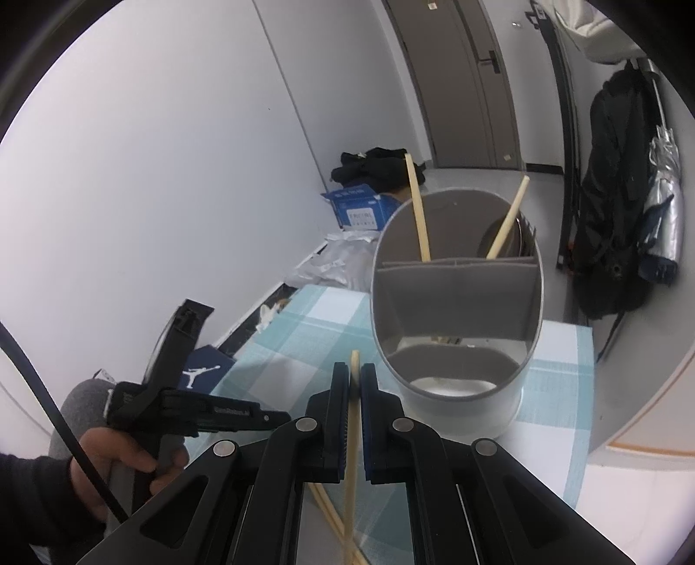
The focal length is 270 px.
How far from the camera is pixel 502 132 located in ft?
5.456

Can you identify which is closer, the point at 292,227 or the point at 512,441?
the point at 512,441

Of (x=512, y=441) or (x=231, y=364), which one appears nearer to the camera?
(x=512, y=441)

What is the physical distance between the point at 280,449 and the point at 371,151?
143.1 centimetres

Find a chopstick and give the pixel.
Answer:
[352, 439]

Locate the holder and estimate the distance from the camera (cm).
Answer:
(456,296), 16.8 cm

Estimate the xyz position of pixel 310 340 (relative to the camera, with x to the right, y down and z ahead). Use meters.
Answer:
(-0.060, 0.051, 0.357)

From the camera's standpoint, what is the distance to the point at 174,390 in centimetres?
14.7

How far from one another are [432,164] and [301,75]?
1618 mm

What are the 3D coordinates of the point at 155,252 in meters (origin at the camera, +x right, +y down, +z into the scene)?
(-0.700, -0.178, 0.739)

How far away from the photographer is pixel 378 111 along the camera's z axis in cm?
158.4

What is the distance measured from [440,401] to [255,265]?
1.086m

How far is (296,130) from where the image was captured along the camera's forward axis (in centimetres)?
109.9

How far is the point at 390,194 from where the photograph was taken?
1.245 metres

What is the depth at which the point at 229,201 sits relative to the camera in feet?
3.060

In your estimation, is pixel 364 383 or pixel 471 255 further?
pixel 471 255

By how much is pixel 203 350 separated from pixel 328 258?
2.111 ft

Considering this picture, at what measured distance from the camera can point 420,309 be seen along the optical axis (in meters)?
0.185

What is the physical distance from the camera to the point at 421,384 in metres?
0.156
